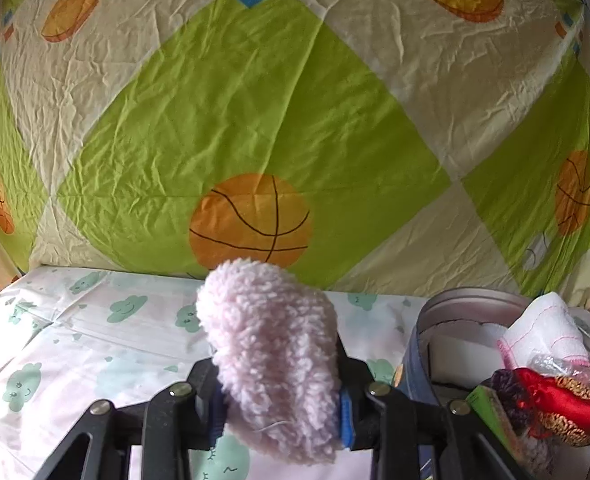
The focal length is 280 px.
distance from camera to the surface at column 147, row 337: 24.9 cm
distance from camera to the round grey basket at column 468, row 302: 26.5 cm
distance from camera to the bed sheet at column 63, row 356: 18.8 cm
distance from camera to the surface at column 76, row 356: 19.6 cm
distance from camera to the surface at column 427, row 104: 26.0 cm
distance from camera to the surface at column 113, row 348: 22.1 cm
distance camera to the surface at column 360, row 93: 25.8 cm
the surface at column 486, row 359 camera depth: 19.9 cm
